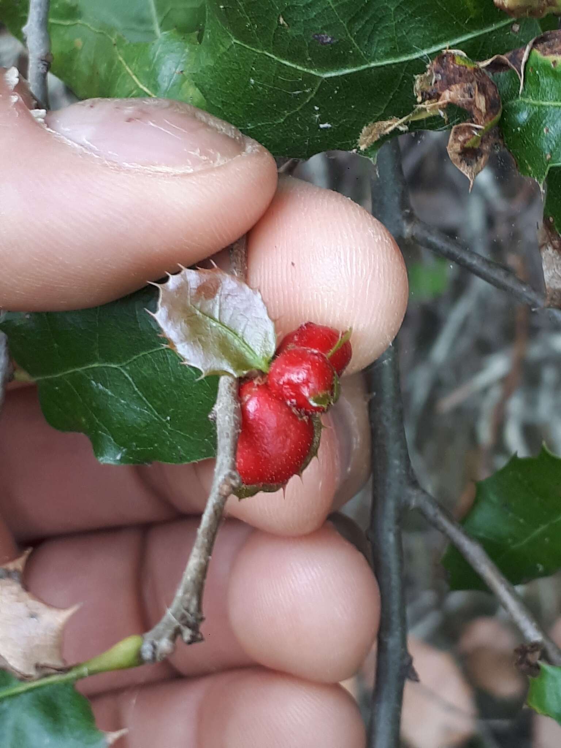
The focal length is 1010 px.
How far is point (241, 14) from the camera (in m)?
0.080
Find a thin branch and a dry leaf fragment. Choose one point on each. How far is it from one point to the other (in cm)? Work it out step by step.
Thin branch: at (209, 518), depth ~ 7.0 cm
Dry leaf fragment: at (468, 98), depth ~ 7.9 cm
Difference in the image plane ~ 3.7 cm
Depth difference = 7.9 - 7.0 = 0.9 cm
Straight-line distance = sqrt(difference in the image plane**2 + depth difference**2) = sqrt(3.7**2 + 0.9**2) = 3.8 cm
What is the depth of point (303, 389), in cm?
7.5
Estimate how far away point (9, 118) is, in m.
0.081
